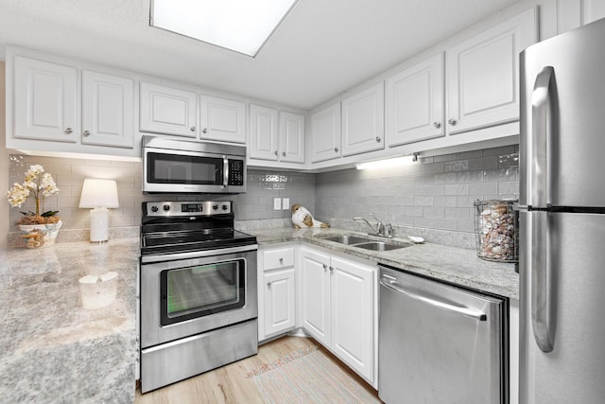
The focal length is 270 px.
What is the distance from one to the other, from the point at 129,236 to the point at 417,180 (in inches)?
93.0

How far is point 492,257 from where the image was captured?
137 centimetres

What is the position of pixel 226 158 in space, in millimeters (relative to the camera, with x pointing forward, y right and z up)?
(2236, -634, 362)

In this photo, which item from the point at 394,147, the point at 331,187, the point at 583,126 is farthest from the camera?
the point at 331,187

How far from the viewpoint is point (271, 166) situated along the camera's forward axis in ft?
8.44

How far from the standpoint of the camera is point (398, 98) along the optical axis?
1.83 m

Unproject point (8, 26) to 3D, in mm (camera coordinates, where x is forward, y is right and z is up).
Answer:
(1447, -1588, 948)

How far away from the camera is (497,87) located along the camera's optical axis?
4.35ft

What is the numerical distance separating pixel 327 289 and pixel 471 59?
5.45ft

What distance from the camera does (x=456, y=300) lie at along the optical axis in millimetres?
1164

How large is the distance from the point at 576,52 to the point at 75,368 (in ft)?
4.59

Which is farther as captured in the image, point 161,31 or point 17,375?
point 161,31

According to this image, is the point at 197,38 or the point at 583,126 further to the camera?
the point at 197,38

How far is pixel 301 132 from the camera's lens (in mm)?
2732

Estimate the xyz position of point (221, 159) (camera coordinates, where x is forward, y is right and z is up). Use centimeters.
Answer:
(222, -67, 35)

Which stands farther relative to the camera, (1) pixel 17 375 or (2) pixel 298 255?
(2) pixel 298 255

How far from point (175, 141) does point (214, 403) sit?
5.80ft

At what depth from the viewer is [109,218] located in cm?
215

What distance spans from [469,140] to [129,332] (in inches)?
65.4

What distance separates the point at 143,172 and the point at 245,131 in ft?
2.93

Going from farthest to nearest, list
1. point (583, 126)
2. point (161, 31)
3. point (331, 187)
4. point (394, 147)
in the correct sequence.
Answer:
point (331, 187) → point (394, 147) → point (161, 31) → point (583, 126)

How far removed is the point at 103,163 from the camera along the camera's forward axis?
2137 millimetres

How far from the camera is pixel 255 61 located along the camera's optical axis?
1.80 m
